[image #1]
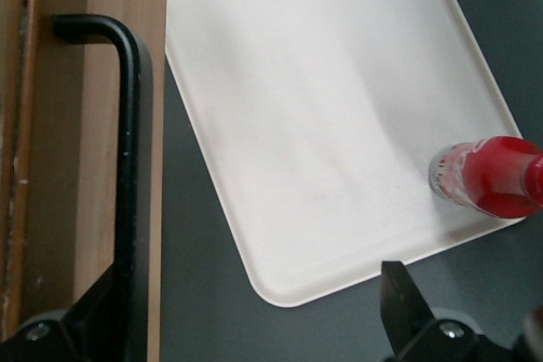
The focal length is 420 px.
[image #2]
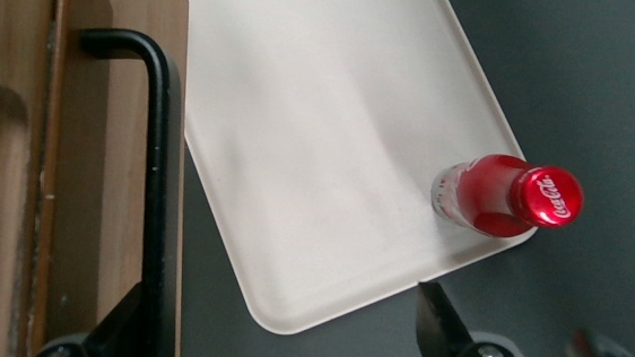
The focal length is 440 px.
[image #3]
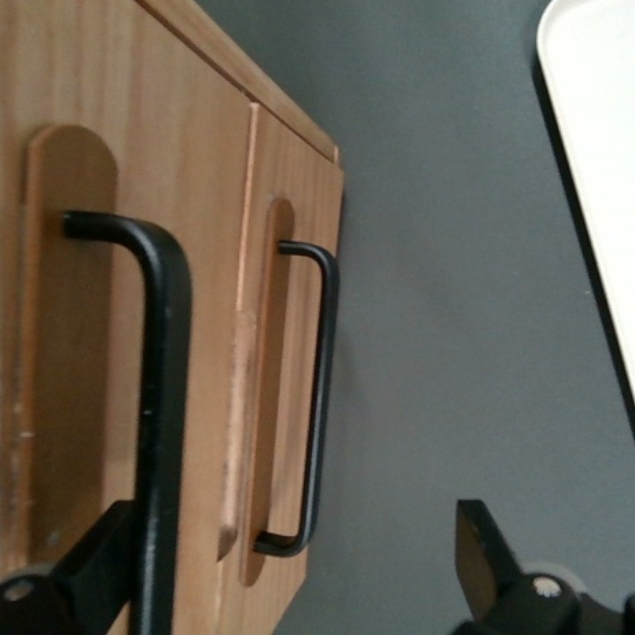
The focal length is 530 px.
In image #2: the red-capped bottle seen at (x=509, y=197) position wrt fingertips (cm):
right 10.9, up 1.7, forward 6.5
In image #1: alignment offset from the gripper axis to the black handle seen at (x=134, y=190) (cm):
left 3.3, up 3.8
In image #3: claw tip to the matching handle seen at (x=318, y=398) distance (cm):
12.8
